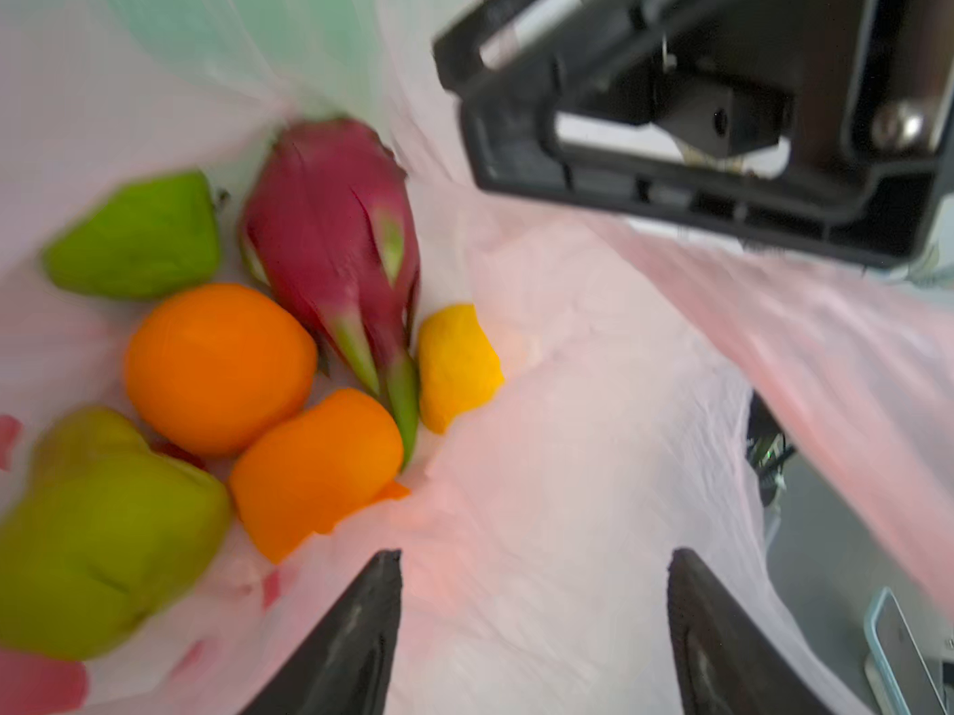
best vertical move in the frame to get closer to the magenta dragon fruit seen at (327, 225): up
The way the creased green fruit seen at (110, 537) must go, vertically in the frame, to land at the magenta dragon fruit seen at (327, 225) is up.
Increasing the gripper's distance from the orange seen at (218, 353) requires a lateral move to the right.
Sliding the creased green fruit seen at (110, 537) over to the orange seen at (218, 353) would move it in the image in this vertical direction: up.
